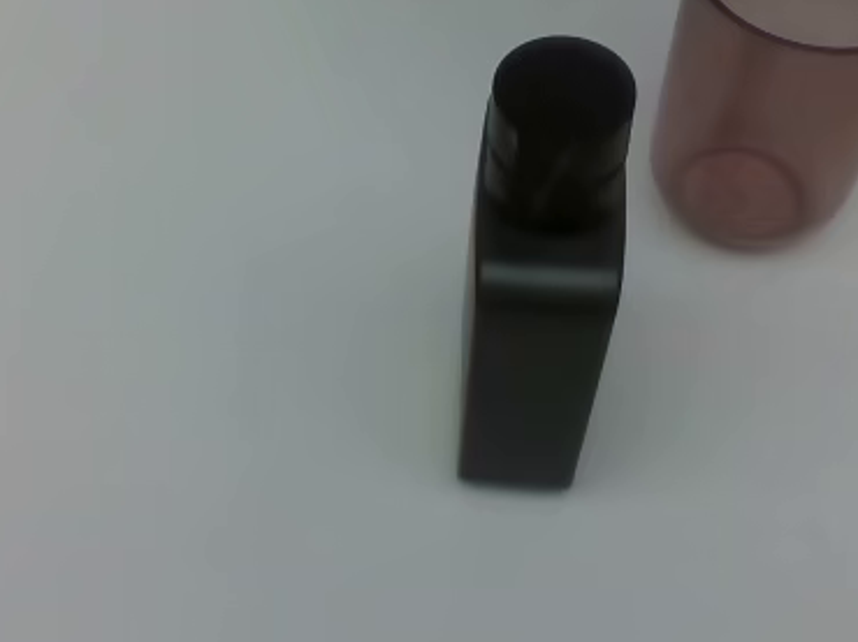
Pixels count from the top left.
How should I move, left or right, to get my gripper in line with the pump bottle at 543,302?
right
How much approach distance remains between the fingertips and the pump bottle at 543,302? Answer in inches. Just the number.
7.3
